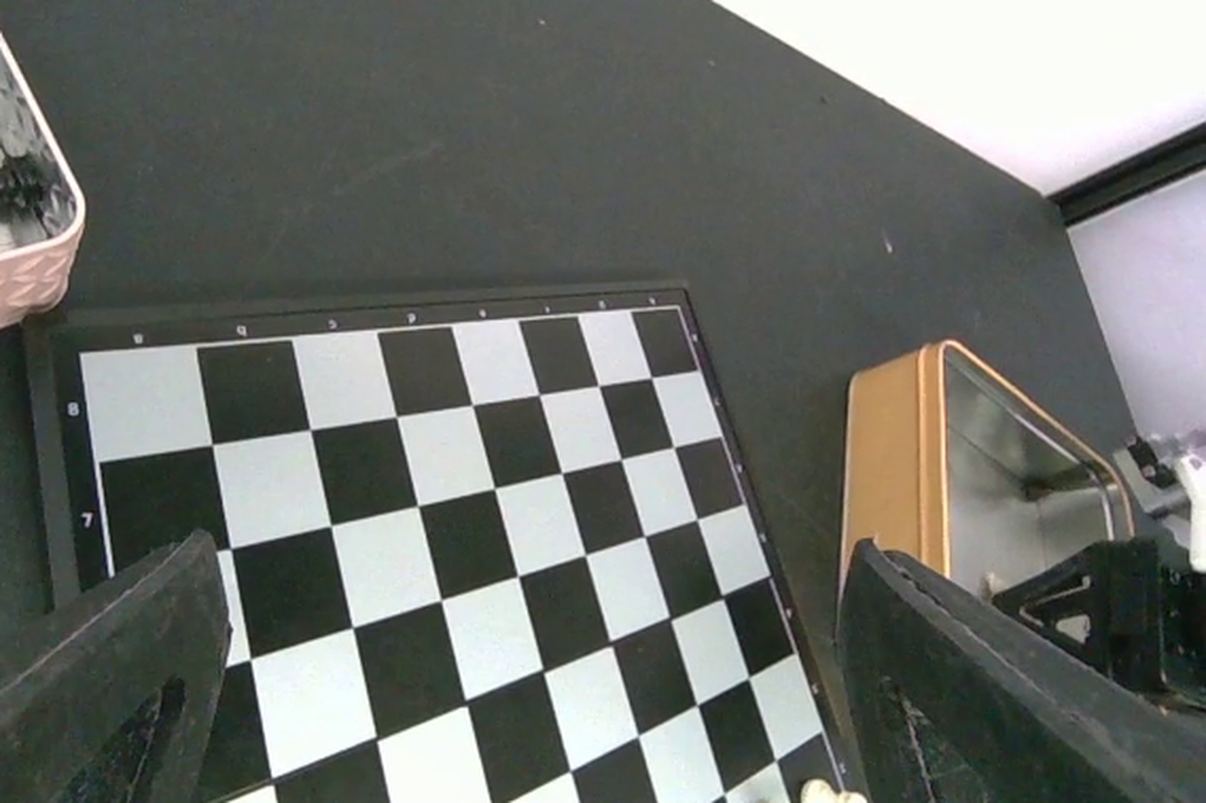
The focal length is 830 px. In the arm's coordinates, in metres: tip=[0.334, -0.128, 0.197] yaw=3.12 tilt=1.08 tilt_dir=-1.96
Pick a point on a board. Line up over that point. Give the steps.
Board: pixel (507, 596)
Where the gripper would land: (178, 692)
Offset right in the image ~ 0.102 m
Offset up in the image ~ 0.036 m
Image right, in the arm's axes = (cos(yaw), sin(yaw)) = (cos(3.12), sin(3.12)) = (-1.000, 0.022)
Image up, in the arm's axes = (-sin(yaw), cos(yaw)) = (-0.022, -1.000)
Move = offset right * image right + offset up * image up = 0.102 * (-1.000, 0.022) + 0.036 * (-0.022, -1.000) = (-0.103, -0.034) m
Goal = tip + move = (0.334, -0.128) + (-0.103, -0.034) = (0.231, -0.162) m
Length of the move = sqrt((-0.103)**2 + (-0.034)**2) = 0.108 m
Lined up before moving (within 0.02 m)? 0.108 >= 0.02, so no
